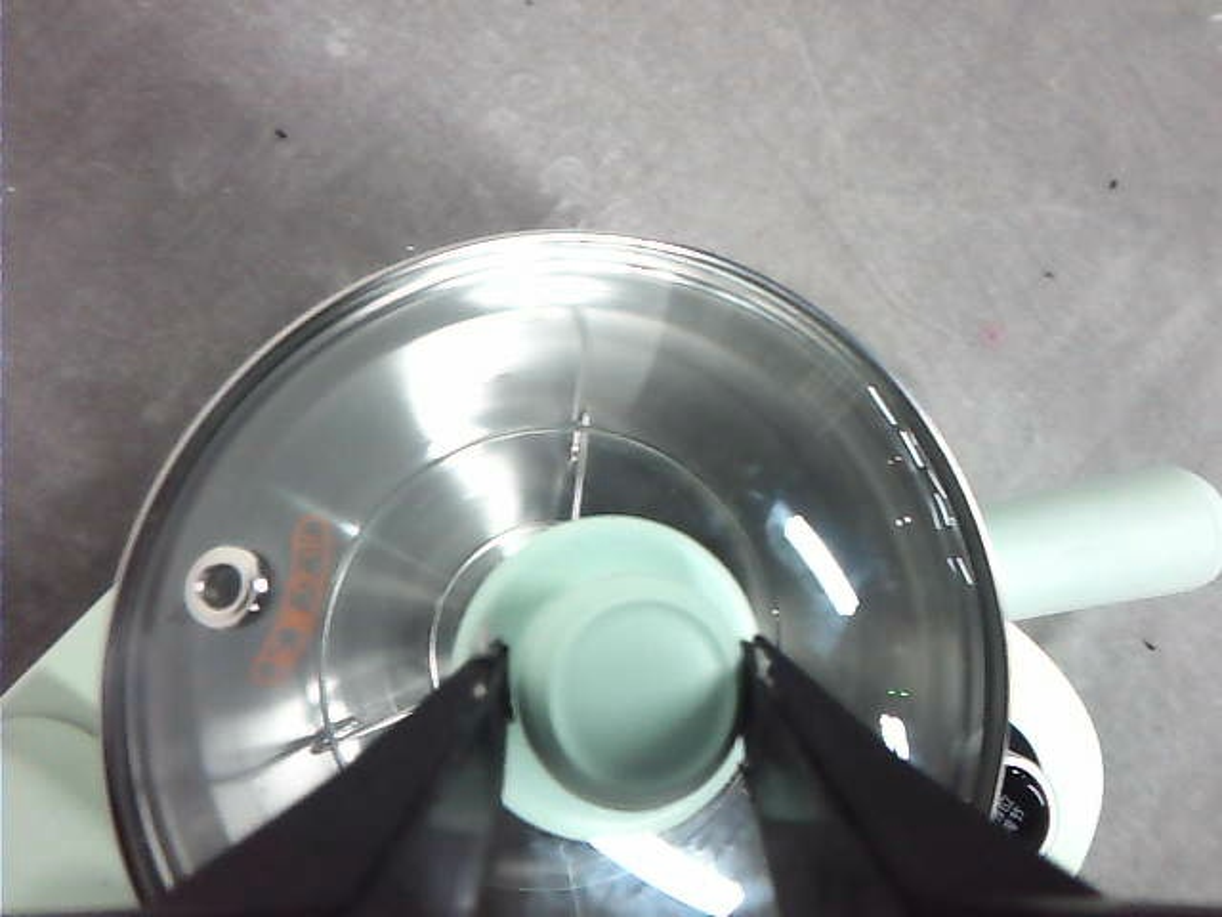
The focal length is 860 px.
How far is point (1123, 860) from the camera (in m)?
0.319
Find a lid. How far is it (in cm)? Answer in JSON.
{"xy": [499, 390], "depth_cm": 17.0}
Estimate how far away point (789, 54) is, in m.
0.340
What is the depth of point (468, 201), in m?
0.310
